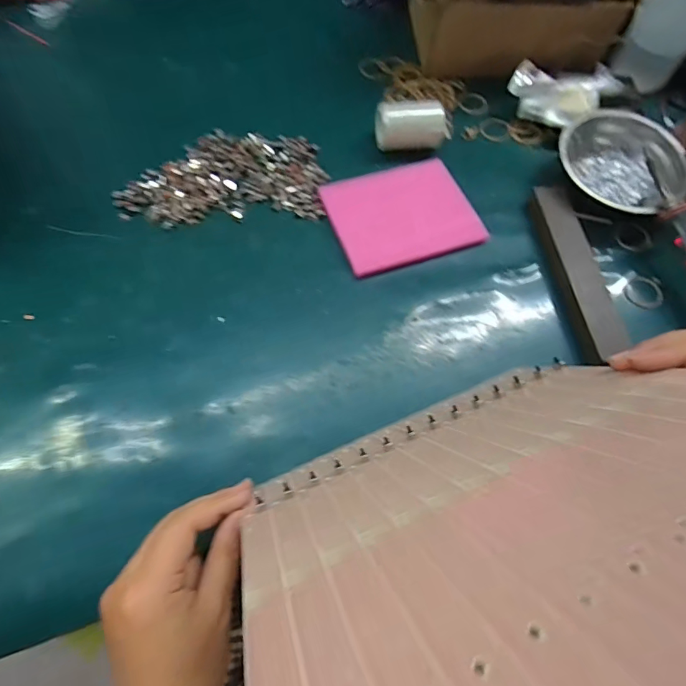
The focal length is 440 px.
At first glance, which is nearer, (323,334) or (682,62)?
(323,334)

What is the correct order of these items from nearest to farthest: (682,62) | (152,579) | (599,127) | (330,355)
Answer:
(152,579), (330,355), (599,127), (682,62)

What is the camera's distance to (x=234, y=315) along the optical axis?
38.4 cm

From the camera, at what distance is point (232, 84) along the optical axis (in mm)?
523

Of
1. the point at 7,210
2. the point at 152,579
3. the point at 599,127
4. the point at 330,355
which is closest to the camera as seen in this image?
the point at 152,579

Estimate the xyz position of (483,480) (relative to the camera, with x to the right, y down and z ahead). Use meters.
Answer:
(0.063, 0.062, 0.196)

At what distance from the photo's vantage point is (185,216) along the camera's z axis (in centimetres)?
42.2

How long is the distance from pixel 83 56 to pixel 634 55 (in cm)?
64.9

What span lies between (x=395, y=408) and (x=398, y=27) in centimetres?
53.9

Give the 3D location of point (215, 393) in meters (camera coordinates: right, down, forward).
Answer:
(-0.104, 0.041, 0.355)

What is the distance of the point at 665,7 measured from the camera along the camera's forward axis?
463 mm

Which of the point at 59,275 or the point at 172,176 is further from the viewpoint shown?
the point at 172,176

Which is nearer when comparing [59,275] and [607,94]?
[59,275]

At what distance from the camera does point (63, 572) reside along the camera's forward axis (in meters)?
0.29

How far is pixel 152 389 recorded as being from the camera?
354mm

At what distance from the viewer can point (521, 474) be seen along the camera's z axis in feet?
0.61

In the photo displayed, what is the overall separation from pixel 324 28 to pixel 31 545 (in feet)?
2.10

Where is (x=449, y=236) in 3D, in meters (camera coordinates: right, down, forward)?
(0.103, -0.103, 0.423)

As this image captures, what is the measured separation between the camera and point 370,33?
58.9 cm

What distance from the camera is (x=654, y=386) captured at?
21.9 cm

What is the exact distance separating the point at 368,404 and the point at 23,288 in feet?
1.05

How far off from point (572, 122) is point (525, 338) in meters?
0.25

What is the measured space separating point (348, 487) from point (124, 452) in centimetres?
18.7
